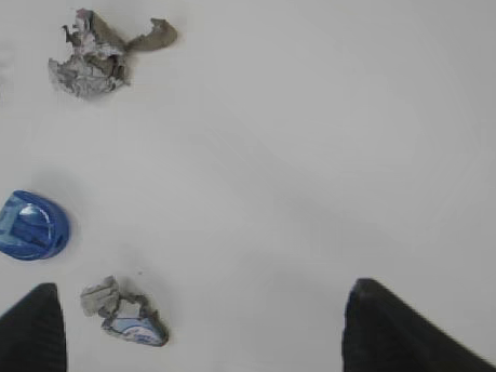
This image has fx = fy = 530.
Operator question: is the blue pencil sharpener to the gripper's left in this view?
A) No
B) Yes
B
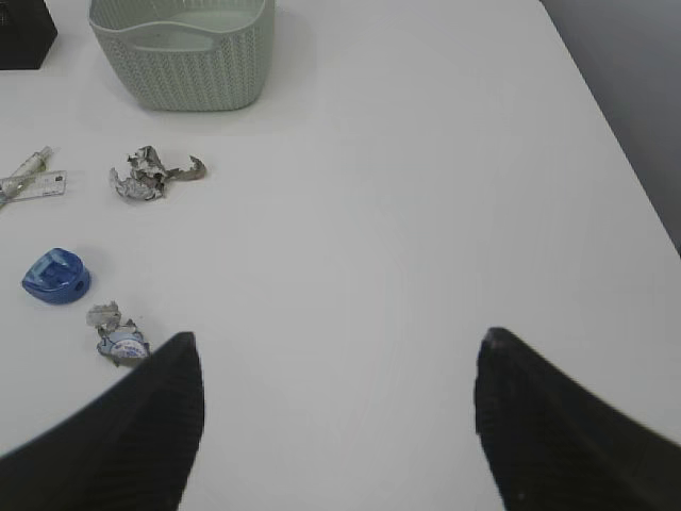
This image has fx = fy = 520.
Operator question: is the blue sharpener to the gripper's left in this view?
A) Yes
B) No
A
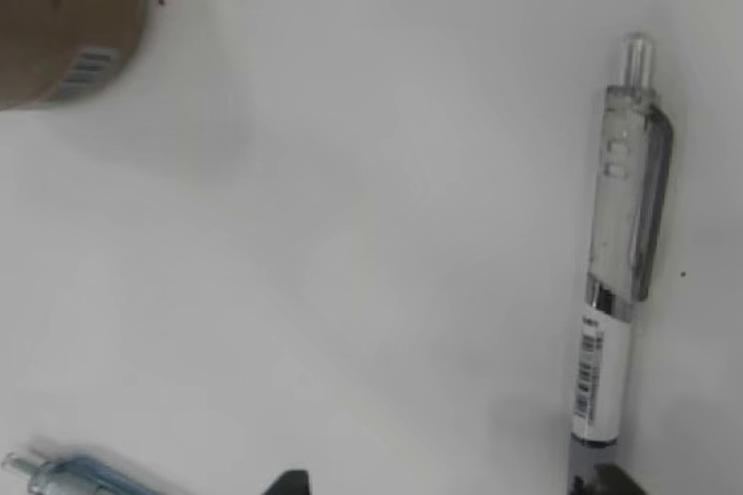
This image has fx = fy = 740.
Operator question: is the grey pen at x=80, y=486 to the gripper's left in this view?
A) Yes
B) No
A
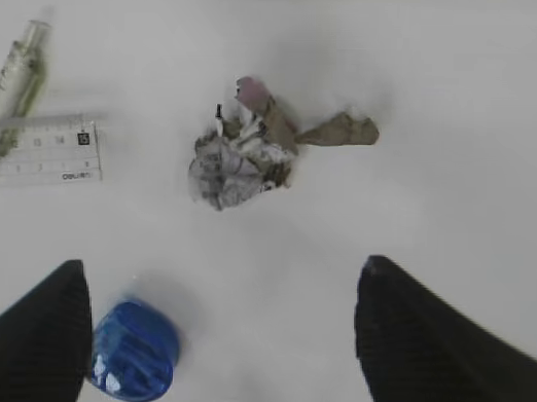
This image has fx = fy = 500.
Operator question: is the blue pencil sharpener to the gripper's left in this view?
A) No
B) Yes
B
